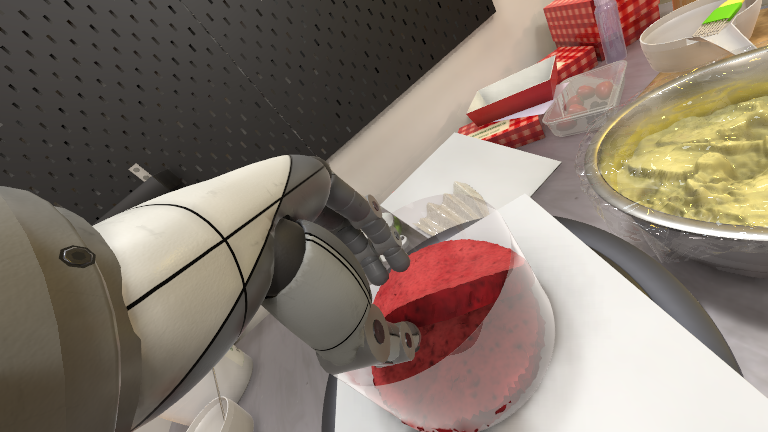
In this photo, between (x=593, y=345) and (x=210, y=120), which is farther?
(x=210, y=120)

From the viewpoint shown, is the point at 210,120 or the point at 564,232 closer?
the point at 564,232

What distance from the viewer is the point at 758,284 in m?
0.252

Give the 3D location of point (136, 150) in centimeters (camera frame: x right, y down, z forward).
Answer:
(-47.7, -12.6, 55.5)

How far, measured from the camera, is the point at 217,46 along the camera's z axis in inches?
21.90

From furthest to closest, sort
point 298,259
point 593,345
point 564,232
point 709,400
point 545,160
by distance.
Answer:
1. point 545,160
2. point 564,232
3. point 593,345
4. point 709,400
5. point 298,259

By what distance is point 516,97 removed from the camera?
0.601 meters

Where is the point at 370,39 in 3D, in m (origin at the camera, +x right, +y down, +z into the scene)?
(-0.031, -0.401, 0.655)

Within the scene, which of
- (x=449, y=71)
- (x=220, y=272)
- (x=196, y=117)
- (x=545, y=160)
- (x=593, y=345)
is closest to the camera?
(x=220, y=272)

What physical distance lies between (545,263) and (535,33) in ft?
2.850

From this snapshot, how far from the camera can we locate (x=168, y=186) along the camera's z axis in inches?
20.43

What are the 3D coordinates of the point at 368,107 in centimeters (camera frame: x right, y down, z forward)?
(-3.7, -26.2, 69.6)

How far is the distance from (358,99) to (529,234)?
1.789ft

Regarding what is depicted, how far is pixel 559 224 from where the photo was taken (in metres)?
0.253

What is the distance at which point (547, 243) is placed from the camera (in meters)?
0.247

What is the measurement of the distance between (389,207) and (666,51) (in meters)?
0.505

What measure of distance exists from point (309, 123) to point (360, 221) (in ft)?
1.796

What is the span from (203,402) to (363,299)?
615 millimetres

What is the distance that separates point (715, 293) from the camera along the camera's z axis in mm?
265

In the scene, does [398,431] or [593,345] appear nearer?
[593,345]

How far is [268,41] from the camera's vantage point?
0.584 m

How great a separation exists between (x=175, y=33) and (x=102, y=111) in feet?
0.635

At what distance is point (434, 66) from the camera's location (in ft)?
2.431
